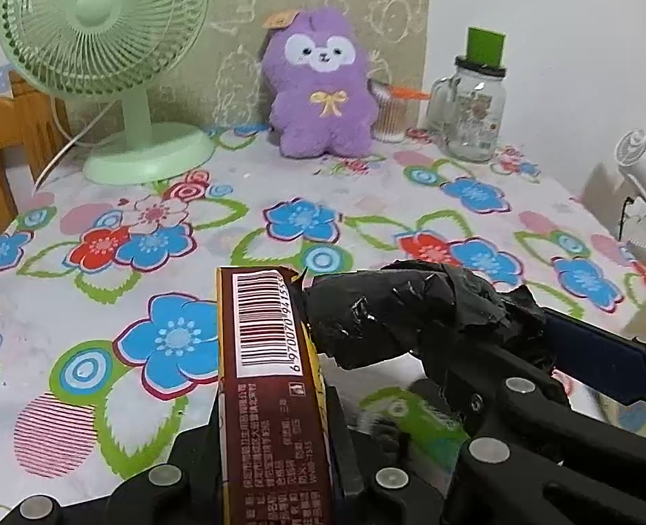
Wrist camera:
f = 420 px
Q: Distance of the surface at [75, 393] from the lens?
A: 21.9 cm
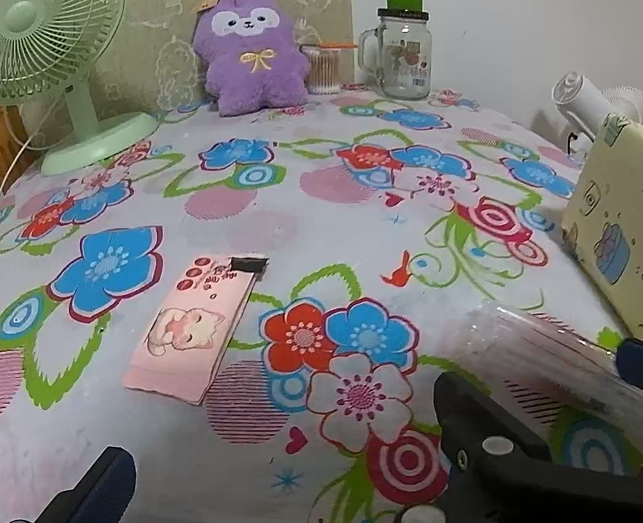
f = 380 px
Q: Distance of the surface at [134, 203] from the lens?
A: 27.8 cm
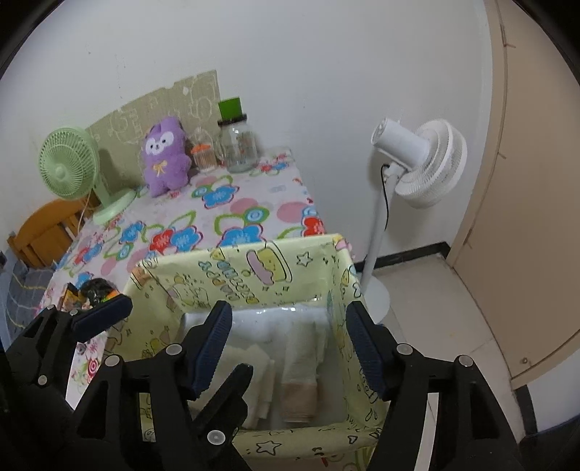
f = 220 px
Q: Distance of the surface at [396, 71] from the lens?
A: 47.1 cm
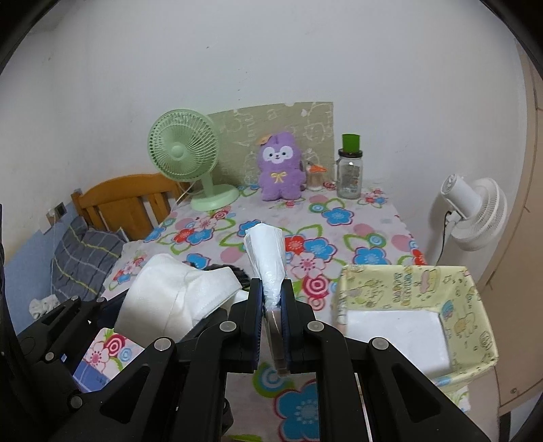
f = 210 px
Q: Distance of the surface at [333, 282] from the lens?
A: 34.2 cm
